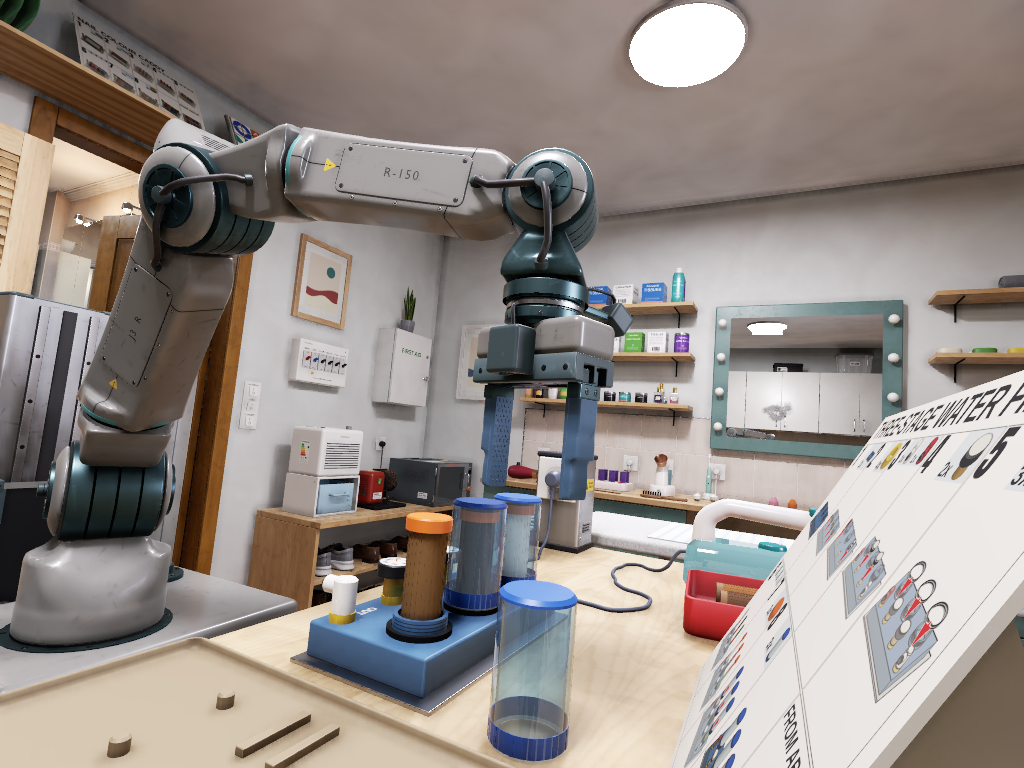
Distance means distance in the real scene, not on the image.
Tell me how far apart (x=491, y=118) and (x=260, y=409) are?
5.790ft

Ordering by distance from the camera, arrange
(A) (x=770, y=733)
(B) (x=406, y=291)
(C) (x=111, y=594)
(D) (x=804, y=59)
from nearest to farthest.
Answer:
(A) (x=770, y=733), (C) (x=111, y=594), (D) (x=804, y=59), (B) (x=406, y=291)

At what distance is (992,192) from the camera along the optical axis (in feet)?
8.022

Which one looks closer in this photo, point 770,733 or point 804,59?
point 770,733

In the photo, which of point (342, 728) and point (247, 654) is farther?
point (247, 654)

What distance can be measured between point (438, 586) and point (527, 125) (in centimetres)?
239.0

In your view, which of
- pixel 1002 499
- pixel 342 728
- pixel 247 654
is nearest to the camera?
pixel 1002 499

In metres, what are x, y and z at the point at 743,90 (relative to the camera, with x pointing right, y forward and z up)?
(0.909, 2.076, 1.152)

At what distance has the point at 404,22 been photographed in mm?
1873

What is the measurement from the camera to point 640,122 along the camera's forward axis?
91.98 inches

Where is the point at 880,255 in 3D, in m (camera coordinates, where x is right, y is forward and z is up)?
(1.825, 2.619, 0.636)

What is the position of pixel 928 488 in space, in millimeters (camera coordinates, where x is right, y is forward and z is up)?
(188, 239, -47)

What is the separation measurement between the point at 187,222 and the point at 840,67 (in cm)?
228.8

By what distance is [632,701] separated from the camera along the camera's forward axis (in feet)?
1.503

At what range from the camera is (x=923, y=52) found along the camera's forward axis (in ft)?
5.945

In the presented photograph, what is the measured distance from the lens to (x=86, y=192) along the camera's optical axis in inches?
133.61

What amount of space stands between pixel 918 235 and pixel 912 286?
253 mm

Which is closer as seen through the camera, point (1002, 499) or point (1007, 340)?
point (1002, 499)

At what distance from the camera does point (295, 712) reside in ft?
1.272

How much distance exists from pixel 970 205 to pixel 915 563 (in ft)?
10.383

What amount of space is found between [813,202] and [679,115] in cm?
103.6

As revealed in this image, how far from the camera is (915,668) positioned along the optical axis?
14.6 centimetres

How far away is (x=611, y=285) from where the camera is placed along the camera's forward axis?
325.4 centimetres
